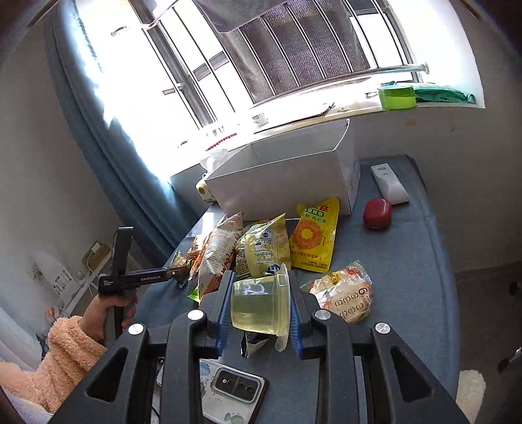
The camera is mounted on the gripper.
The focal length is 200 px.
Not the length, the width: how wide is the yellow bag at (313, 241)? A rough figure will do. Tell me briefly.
The yellow bag at (313, 241) measures 63 mm across.
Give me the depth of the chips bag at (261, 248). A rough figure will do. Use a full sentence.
The camera's distance to the chips bag at (261, 248) comes out to 272 mm.
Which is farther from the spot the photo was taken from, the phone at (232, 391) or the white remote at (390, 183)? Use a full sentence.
Of the two, the phone at (232, 391) and the white remote at (390, 183), the farther is the white remote.
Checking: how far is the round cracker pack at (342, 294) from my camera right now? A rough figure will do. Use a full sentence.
The distance between the lens and the round cracker pack at (342, 294) is 201 mm.
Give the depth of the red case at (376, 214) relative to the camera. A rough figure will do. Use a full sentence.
The distance from the camera to the red case at (376, 214) is 263 mm.
